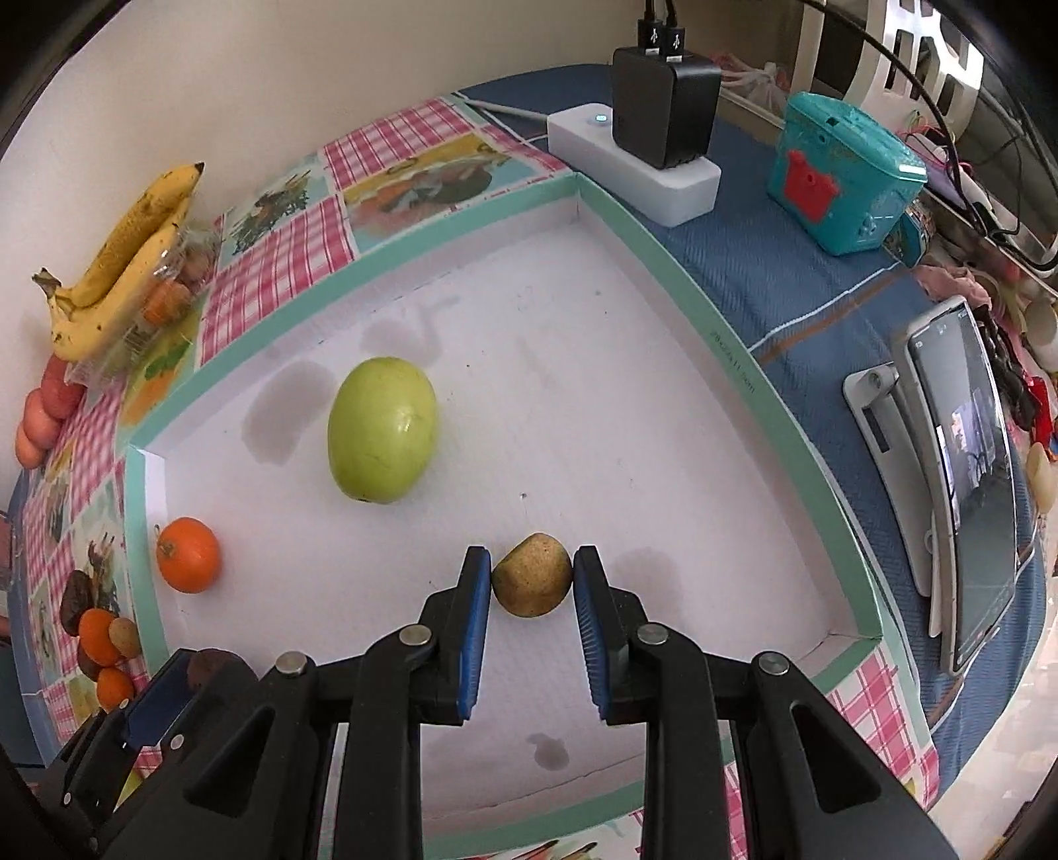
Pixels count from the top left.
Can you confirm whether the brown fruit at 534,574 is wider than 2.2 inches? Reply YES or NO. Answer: NO
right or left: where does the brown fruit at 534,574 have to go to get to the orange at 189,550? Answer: left
